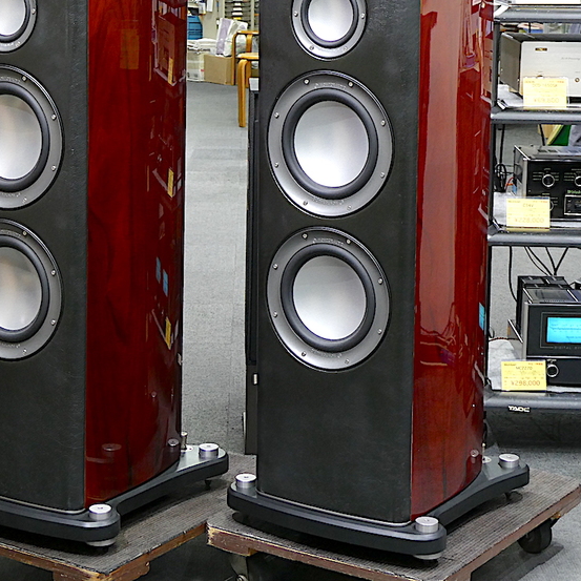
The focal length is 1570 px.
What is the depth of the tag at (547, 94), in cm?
350.6
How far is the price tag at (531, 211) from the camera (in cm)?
354.9
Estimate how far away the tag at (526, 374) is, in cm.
359.0
